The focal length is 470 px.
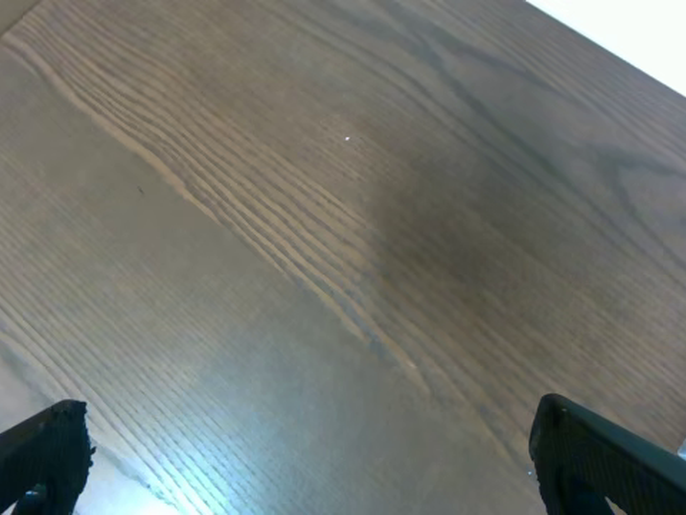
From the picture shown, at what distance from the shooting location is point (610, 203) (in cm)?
40.7

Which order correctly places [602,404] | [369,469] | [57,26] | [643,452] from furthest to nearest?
[57,26] → [602,404] → [369,469] → [643,452]

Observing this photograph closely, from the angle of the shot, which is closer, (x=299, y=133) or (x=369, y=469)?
(x=369, y=469)

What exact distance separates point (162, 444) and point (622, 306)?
37.3 cm

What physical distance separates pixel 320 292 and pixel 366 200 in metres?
0.087

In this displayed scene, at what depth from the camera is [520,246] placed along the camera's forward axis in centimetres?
39.3

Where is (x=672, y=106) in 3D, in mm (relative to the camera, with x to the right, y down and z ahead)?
(289, -133, 434)

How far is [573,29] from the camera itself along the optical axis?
1.476ft

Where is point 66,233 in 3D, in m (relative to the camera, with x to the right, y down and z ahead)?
(-0.235, -0.020, 0.372)

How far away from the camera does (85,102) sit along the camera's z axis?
404 millimetres

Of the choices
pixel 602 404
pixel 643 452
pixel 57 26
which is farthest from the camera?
pixel 57 26

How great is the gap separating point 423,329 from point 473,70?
0.241m

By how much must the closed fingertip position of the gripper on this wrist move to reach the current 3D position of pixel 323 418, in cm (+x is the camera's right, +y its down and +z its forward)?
(-0.5, 8.8, 25.5)

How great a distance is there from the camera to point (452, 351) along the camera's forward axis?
36.8 cm

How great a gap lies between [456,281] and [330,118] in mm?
178

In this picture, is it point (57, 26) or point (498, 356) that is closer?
point (498, 356)

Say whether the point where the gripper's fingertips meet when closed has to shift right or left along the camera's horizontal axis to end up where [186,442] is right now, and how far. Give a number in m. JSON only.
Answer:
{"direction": "left", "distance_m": 0.108}

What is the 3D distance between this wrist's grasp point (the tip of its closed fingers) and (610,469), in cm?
5.5

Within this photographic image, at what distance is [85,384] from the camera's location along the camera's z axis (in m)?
0.344

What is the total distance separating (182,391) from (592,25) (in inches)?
19.15

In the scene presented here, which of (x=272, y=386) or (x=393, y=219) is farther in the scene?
(x=393, y=219)

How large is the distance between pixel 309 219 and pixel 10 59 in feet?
1.080

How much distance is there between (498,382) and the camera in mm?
365

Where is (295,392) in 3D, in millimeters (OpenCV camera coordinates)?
(-37, 103, 353)

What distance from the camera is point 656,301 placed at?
38.8 centimetres

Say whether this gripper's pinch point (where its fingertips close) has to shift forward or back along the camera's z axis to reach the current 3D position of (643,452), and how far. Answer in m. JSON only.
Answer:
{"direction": "back", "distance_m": 0.023}

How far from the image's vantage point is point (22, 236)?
0.369 meters
